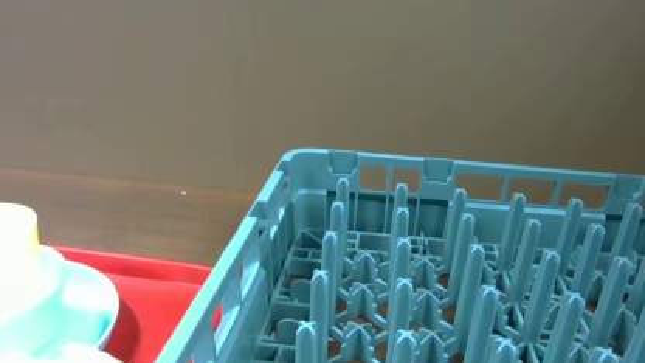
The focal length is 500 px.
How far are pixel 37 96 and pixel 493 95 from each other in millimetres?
552

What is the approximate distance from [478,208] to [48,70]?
0.531m

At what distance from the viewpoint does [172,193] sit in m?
0.644

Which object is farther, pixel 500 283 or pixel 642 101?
pixel 642 101

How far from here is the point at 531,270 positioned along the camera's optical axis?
424mm

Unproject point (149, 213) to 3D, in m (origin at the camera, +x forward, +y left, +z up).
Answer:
(0.591, 0.195, -0.037)

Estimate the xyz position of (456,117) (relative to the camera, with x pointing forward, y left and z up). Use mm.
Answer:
(572, -155, 74)

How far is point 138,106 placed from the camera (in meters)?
0.640

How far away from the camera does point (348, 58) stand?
572mm

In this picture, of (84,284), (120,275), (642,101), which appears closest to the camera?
(84,284)

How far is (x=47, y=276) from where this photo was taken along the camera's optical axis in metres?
0.353

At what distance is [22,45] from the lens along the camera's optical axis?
639mm

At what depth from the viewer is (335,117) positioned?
23.57 inches

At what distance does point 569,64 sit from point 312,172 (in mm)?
303

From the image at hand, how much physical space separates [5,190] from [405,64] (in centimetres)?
50.1

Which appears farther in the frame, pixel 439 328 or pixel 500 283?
pixel 500 283

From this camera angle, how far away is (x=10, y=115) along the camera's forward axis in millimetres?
676

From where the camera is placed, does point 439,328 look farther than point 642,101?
No

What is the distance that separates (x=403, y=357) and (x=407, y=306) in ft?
0.263

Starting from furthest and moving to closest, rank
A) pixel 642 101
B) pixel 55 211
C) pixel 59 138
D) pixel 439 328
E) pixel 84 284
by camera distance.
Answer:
pixel 59 138, pixel 55 211, pixel 642 101, pixel 84 284, pixel 439 328

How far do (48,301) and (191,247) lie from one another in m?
0.191

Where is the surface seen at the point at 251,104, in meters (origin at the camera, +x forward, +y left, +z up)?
(0.613, 0.081, 0.090)

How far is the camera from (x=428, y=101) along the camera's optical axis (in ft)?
1.876
